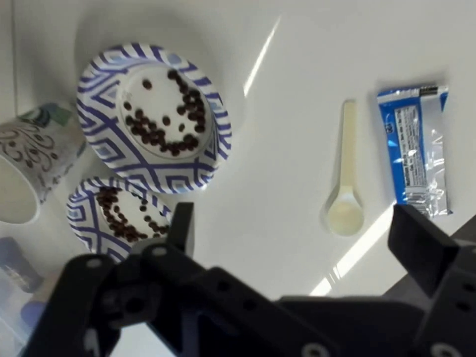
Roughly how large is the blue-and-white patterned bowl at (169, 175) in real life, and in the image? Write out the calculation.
Physical size ≈ 14.5 cm
Opposite edges: (87, 67), (218, 167)
Size in pixels = √((218 − 87)² + (167 − 67)²) = 165 px
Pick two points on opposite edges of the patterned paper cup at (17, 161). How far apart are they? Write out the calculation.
Physical size ≈ 8.6 cm
Opposite edges: (2, 124), (39, 212)
Size in pixels = √((39 − 2)² + (212 − 124)²) = 95 px
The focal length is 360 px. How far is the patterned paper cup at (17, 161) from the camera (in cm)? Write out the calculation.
Distance = focal length × physical size ÷ size in pixels = 360 × 8.6 ÷ 95 = 32.6 cm
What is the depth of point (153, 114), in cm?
36.9
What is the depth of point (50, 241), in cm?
52.6
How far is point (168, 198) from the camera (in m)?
0.434
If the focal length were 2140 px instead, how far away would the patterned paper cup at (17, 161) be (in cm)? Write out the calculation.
Distance = focal length × physical size ÷ size in pixels = 2140 × 8.6 ÷ 95 = 193.7 cm
